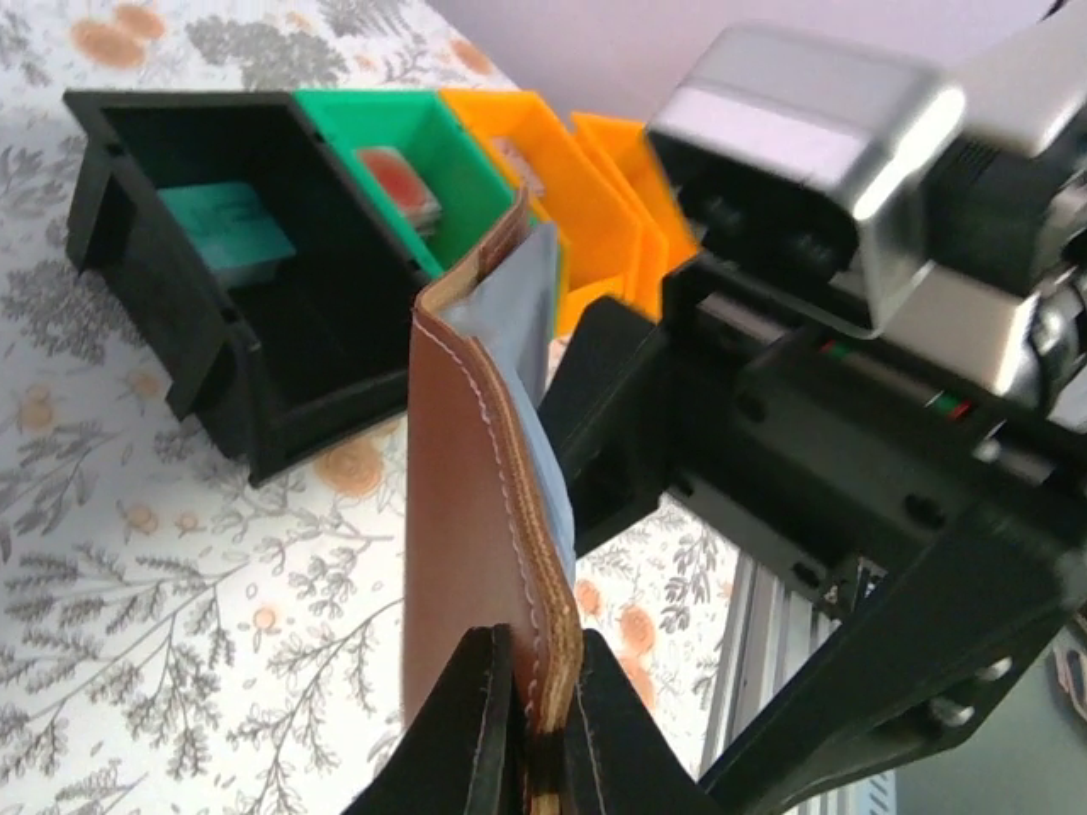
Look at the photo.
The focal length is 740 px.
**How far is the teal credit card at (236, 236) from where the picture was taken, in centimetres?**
Around 39.8 centimetres.

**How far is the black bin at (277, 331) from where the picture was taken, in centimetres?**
Around 40.7 centimetres.

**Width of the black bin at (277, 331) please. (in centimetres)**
Around 12.8 centimetres.

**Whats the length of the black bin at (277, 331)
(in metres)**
Around 0.183 metres.

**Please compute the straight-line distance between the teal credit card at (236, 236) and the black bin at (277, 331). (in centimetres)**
Around 5.5 centimetres.

